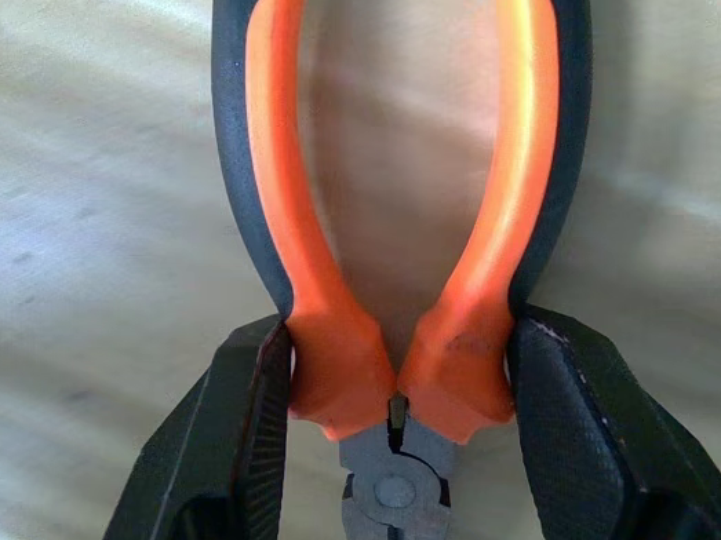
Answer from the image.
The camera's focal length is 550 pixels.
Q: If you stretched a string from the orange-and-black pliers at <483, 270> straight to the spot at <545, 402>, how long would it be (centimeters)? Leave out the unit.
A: 2.2
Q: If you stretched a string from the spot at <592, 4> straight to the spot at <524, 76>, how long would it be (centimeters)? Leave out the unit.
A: 2.2
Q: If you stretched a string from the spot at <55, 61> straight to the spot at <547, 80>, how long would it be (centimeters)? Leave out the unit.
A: 8.7
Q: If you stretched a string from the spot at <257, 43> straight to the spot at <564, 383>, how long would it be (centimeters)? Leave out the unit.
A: 6.4
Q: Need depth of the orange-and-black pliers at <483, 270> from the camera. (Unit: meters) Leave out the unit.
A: 0.085
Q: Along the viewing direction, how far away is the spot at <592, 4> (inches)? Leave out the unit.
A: 3.4
